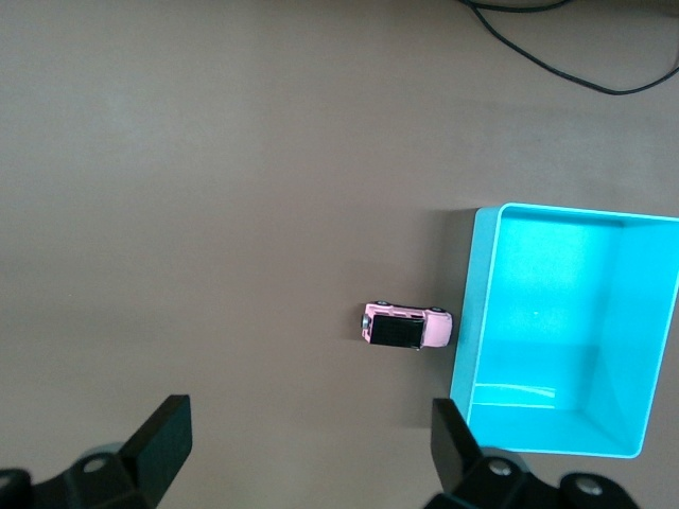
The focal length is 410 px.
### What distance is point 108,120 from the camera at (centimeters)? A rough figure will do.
It's 53 cm away.

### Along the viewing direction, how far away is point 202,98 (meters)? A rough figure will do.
0.53 m or so.

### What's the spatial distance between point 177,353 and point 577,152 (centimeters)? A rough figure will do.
Around 64 cm.

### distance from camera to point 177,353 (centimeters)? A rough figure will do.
Close to 59 cm.

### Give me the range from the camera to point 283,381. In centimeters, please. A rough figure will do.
It's 61 cm away.

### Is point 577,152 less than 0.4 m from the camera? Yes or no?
no

